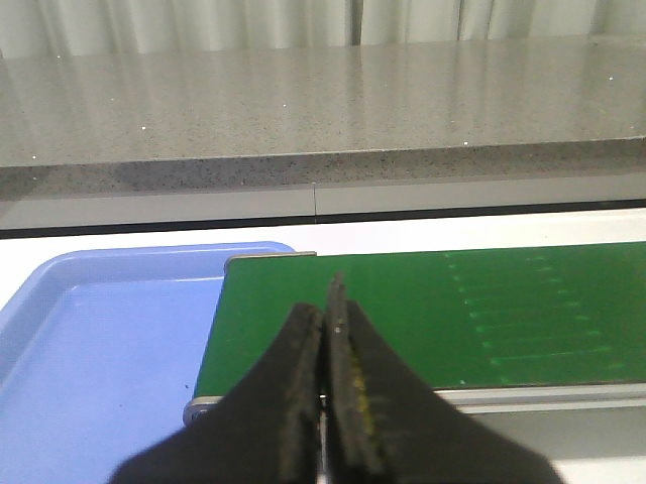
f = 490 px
[request] Who is nearer to the camera, point (200, 231) or point (606, 389)? Reply in plain English.
[reply] Pretty sure it's point (606, 389).
[request] Find the distance between point (440, 124) and the camera. Answer in millimeters. Reply in plain English.
[reply] The camera is 630 mm from point (440, 124).
[request] Work out how far point (563, 167) is from the camera's viewpoint. Answer in millimeters. Reply in plain English.
[reply] I'd say 577 mm.
[request] Looking at this photo, what's the depth of point (375, 26), in millimeters? Reply in plain English.
[reply] Approximately 1065 mm.
